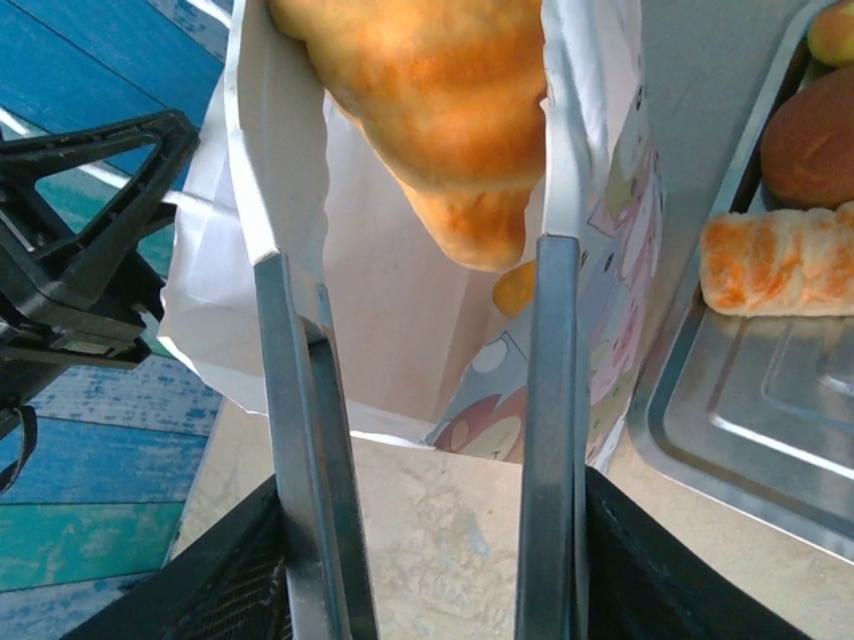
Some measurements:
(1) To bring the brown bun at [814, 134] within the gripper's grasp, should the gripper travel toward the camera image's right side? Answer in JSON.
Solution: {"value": "yes"}
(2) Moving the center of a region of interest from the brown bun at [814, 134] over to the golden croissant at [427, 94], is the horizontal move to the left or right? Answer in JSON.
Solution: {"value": "left"}
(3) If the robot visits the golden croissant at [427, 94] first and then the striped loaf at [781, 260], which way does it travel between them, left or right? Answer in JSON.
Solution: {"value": "right"}
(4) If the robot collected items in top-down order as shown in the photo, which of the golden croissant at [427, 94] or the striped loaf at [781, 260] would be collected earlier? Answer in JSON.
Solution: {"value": "the golden croissant"}
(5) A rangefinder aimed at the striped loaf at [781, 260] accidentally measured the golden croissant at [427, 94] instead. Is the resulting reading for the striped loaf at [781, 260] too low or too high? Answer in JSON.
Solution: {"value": "too low"}
